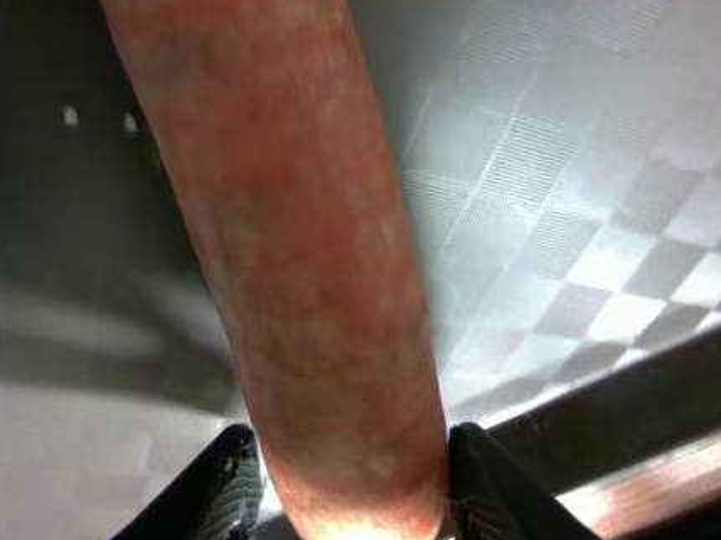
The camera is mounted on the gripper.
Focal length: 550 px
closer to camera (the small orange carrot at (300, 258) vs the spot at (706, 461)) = small orange carrot at (300, 258)
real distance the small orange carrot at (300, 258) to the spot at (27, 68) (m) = 0.04
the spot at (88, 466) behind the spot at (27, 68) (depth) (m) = 0.04
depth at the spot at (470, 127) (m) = 0.07
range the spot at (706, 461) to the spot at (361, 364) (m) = 0.13
